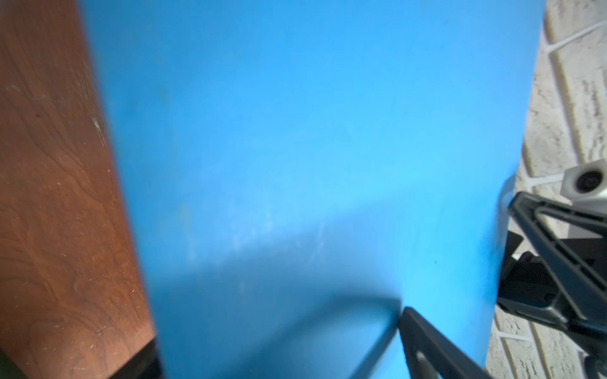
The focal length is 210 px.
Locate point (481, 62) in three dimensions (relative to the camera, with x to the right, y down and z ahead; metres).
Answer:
(0.072, -0.049, 0.084)

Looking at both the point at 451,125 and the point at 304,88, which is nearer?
the point at 304,88

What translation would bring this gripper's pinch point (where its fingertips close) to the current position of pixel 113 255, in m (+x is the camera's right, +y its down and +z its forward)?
(-0.214, 0.016, 0.149)

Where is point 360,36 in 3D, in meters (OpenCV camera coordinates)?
(0.014, -0.034, 0.049)

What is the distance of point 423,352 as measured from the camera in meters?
0.077

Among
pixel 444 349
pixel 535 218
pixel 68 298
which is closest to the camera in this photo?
pixel 444 349

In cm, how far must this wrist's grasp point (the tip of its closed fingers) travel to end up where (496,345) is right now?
60.7

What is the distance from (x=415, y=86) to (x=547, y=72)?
0.489 m

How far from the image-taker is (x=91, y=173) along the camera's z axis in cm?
24.3

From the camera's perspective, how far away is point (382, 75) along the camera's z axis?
0.054 metres

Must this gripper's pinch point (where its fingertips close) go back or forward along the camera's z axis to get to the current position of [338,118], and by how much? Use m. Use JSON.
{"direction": "back", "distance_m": 0.046}

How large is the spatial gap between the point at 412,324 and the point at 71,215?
0.325 metres

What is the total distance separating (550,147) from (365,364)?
48.8 cm

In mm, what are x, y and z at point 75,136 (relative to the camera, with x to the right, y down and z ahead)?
(-254, -61, 241)

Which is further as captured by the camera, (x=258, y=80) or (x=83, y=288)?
(x=83, y=288)

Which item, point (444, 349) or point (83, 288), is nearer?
point (444, 349)

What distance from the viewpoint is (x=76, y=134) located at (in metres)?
0.242

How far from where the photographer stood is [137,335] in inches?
9.65

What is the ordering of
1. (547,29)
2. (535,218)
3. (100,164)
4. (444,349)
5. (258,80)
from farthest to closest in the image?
(547,29), (100,164), (535,218), (444,349), (258,80)

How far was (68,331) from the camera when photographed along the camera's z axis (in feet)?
0.697

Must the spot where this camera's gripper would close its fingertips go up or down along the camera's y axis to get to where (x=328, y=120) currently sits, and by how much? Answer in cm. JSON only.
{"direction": "up", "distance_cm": 6.6}

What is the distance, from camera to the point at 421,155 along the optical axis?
2.80 inches

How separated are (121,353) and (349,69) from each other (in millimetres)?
338

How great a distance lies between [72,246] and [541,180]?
68.6cm

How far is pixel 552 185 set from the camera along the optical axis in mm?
366

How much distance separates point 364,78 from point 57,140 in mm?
334

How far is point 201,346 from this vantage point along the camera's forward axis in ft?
0.201
